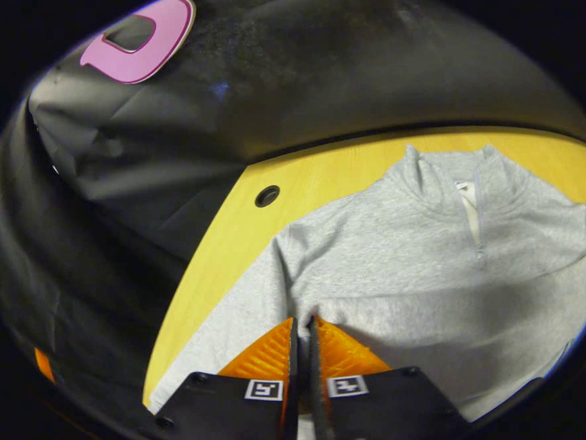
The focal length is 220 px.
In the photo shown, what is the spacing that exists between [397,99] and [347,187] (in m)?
0.193

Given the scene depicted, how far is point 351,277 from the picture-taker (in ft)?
0.634

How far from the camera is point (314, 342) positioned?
0.102m

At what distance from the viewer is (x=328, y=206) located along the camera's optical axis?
27.3 cm

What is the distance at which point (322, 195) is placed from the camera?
0.315 meters

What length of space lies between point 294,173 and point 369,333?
1.047ft

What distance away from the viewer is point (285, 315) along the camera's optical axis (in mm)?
189

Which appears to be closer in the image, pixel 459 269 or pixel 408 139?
pixel 459 269

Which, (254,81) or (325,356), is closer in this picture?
(325,356)

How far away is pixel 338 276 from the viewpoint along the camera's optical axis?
20.2 centimetres

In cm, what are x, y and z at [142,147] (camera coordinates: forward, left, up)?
(33.6, 31.0, 17.5)

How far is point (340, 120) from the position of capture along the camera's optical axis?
0.327 meters

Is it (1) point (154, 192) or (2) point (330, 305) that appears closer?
(2) point (330, 305)

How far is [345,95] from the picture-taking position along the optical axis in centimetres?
28.2

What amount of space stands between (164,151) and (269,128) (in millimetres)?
223

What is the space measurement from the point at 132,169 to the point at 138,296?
1.825 feet

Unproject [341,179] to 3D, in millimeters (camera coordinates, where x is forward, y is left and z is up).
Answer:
(315, -74, 71)

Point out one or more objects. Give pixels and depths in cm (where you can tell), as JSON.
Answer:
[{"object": "yellow table", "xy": [217, 252]}, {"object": "grey garment", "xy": [402, 264], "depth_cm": 17.6}]
